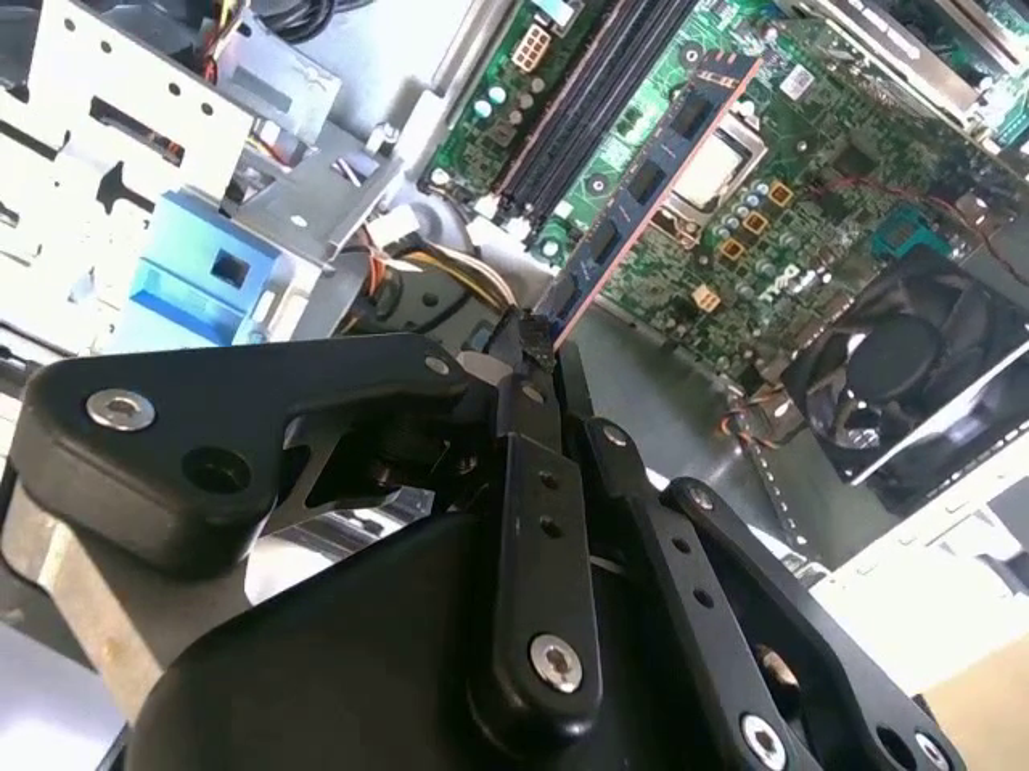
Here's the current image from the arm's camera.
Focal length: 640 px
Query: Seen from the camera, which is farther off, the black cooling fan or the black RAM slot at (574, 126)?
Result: black RAM slot
